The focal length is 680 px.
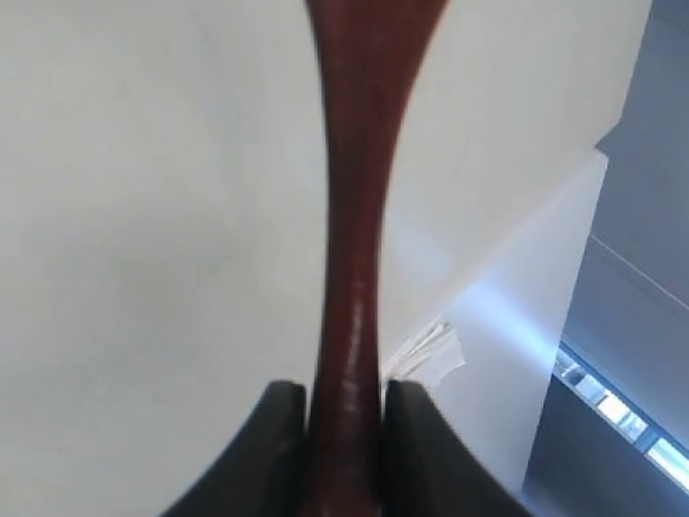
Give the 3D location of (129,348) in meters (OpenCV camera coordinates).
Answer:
(-0.100, 0.042, 0.321)

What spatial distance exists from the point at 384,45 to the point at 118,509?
395 mm

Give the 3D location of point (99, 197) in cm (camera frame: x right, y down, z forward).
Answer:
(-9.0, -2.2, 25.1)

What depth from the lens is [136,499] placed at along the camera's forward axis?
1.371ft

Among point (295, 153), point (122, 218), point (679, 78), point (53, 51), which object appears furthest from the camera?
point (679, 78)

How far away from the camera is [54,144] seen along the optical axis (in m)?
0.23

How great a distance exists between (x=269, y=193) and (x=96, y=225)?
0.08 meters

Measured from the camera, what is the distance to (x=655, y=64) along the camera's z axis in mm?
935

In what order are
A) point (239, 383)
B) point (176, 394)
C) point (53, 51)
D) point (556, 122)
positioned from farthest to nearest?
point (556, 122) → point (239, 383) → point (176, 394) → point (53, 51)

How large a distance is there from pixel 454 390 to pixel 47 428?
1.632ft

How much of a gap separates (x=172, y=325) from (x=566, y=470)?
251.3 centimetres

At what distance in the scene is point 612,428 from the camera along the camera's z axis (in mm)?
2087

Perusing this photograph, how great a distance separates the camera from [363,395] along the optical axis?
10.6 centimetres

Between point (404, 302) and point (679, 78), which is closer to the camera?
point (404, 302)

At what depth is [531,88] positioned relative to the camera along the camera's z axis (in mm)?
431

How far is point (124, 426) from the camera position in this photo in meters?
0.36

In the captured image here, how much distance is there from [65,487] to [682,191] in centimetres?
105.6

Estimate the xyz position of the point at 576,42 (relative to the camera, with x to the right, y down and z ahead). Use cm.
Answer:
(14.7, -13.7, 43.3)

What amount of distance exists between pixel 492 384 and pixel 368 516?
2.516ft

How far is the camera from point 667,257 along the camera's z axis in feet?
4.26

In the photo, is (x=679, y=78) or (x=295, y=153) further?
(x=679, y=78)

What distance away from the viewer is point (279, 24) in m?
0.26
